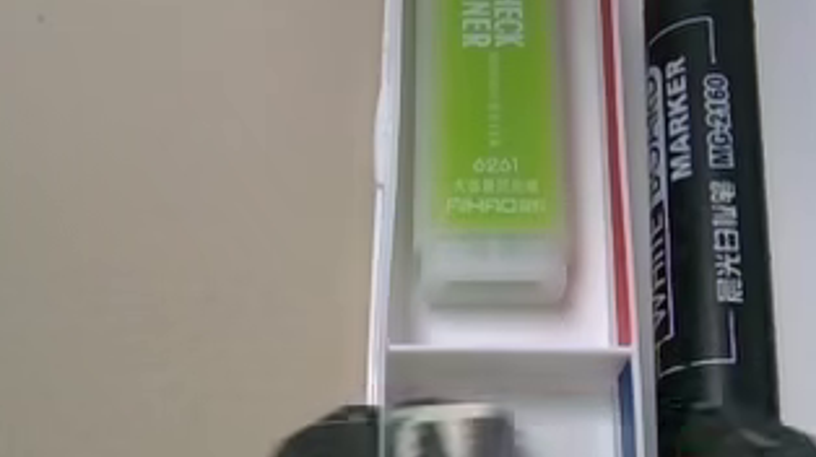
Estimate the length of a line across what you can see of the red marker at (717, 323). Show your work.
True span ~ 1.7 cm
Edge pixels: (654, 326), (774, 322)
Span in the image = sqrt((774 - 654)**2 + (326 - 322)**2) = 120 px
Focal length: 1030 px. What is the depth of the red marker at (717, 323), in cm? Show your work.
Depth = focal length * true span / span in the image = 1030 * 1.7 / 120 = 14.6 cm
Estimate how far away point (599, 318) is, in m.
0.160
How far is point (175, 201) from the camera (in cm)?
17.0
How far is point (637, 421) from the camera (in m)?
0.149
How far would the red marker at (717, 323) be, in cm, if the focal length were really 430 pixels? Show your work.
Depth = focal length * true span / span in the image = 430 * 1.7 / 120 = 6.1 cm
